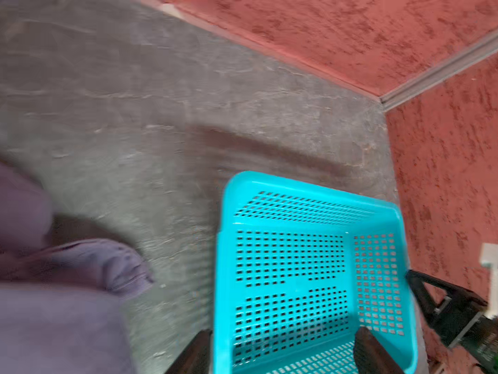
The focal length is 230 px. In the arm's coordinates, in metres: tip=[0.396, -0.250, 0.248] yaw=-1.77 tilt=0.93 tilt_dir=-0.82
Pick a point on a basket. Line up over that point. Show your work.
Basket: at (221, 274)
Where the gripper would land: (162, 294)
Error right in the image: about 0.027 m
Error up in the image: about 0.022 m
Image right, in the arm's axes = (cos(yaw), sin(yaw)) = (cos(-1.77), sin(-1.77)) = (-0.198, -0.980)
Image up, in the arm's axes = (-sin(yaw), cos(yaw)) = (0.980, -0.198)
Move = error right * image right + error up * image up = 0.027 * (-0.198, -0.980) + 0.022 * (0.980, -0.198) = (0.016, -0.031) m
Goal = tip + move = (0.396, -0.250) + (0.016, -0.031) = (0.412, -0.281) m
Length of the move = sqrt(0.016^2 + (-0.031)^2) = 0.035 m
Lined up before the move (within 0.02 m)? 0.035 >= 0.02, so no
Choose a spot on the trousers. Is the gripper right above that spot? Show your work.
Trousers: at (23, 325)
Where the gripper would land: (162, 294)
Error right in the image: about -0.095 m
Error up in the image: about -0.004 m
Image right, in the arm's axes = (cos(yaw), sin(yaw)) = (cos(-1.77), sin(-1.77)) = (-0.198, -0.980)
Image up, in the arm's axes = (-sin(yaw), cos(yaw)) = (0.980, -0.198)
Move = error right * image right + error up * image up = -0.095 * (-0.198, -0.980) + (-0.004) * (0.980, -0.198) = (0.015, 0.094) m
Goal = tip + move = (0.396, -0.250) + (0.015, 0.094) = (0.411, -0.156) m
Length of the move = sqrt(0.015^2 + 0.094^2) = 0.095 m
Lined up (within 0.02 m)? 0.095 >= 0.02, so no
